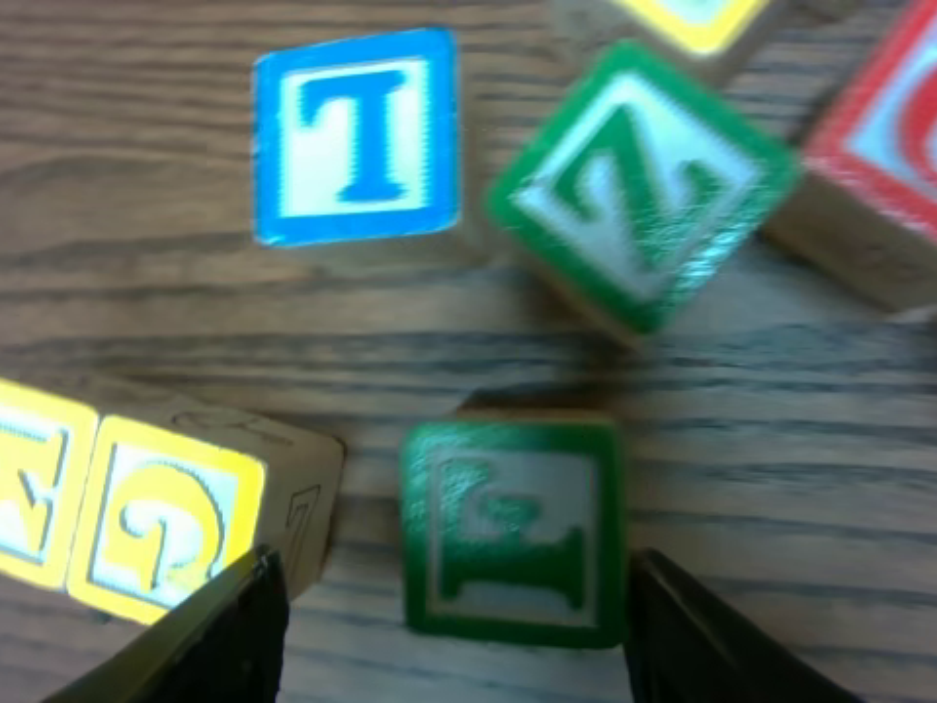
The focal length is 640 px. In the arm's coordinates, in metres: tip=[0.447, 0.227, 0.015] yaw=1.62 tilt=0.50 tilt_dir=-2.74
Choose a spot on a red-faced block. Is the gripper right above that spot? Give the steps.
Red-faced block: pixel (932, 211)
Going straight down, the gripper lands at: (449, 581)
Offset right in the picture ~ 0.062 m
Offset up in the picture ~ 0.051 m
Picture right, in the arm's axes = (cos(yaw), sin(yaw)) = (cos(1.62), sin(1.62)) = (-0.049, 0.999)
Picture up, in the arm's axes = (-sin(yaw), cos(yaw)) = (-0.999, -0.049)
Move = offset right * picture right + offset up * picture up = 0.062 * (-0.049, 0.999) + 0.051 * (-0.999, -0.049) = (-0.054, 0.059) m
Goal = tip + move = (0.447, 0.227) + (-0.054, 0.059) = (0.393, 0.286) m
Length of the move = sqrt((-0.054)**2 + 0.059**2) = 0.080 m
Lined up (within 0.02 m)? 0.080 >= 0.02, so no
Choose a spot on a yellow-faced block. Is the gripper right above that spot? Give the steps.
Yellow-faced block: pixel (16, 430)
Going straight down, the gripper lands at: (449, 581)
Offset right in the picture ~ -0.070 m
Offset up in the picture ~ 0.021 m
Picture right, in the arm's axes = (cos(yaw), sin(yaw)) = (cos(1.62), sin(1.62)) = (-0.049, 0.999)
Picture up, in the arm's axes = (-sin(yaw), cos(yaw)) = (-0.999, -0.049)
Move = offset right * picture right + offset up * picture up = -0.070 * (-0.049, 0.999) + 0.021 * (-0.999, -0.049) = (-0.018, -0.071) m
Goal = tip + move = (0.447, 0.227) + (-0.018, -0.071) = (0.429, 0.156) m
Length of the move = sqrt((-0.018)**2 + (-0.071)**2) = 0.073 m
Lined up (within 0.02 m)? 0.073 >= 0.02, so no
